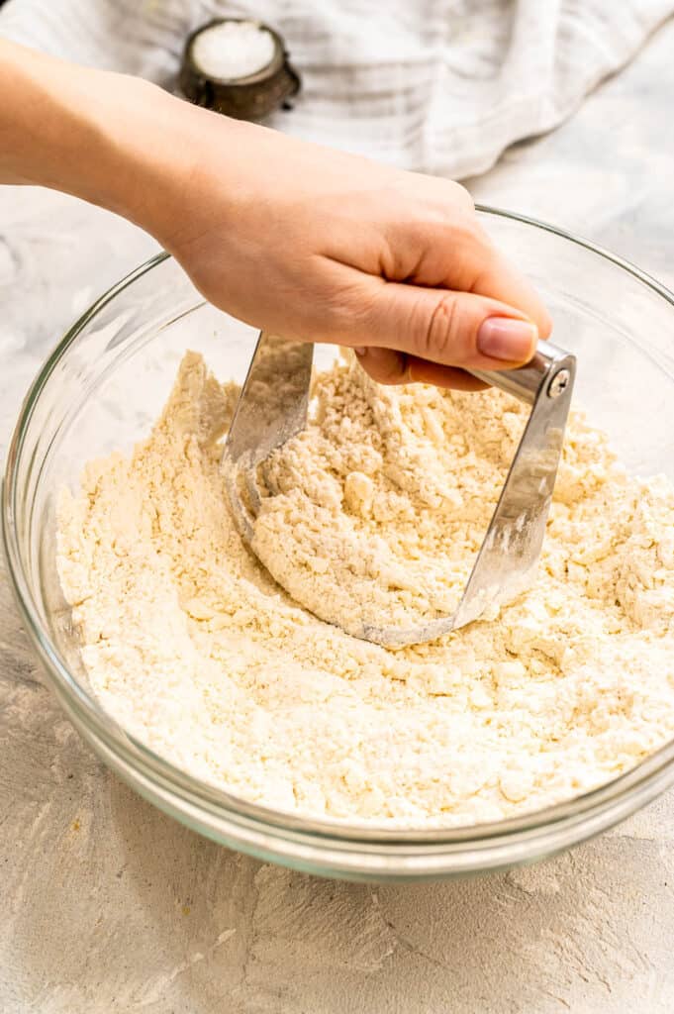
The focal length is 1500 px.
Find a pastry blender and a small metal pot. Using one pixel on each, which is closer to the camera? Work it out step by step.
Pastry blender: pixel (515, 503), depth ≈ 44.1 cm
Small metal pot: pixel (241, 88), depth ≈ 61.4 cm
Depths: 44.1 < 61.4
Answer: pastry blender
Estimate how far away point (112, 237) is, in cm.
59.6
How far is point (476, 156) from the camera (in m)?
0.612
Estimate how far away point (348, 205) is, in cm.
41.7
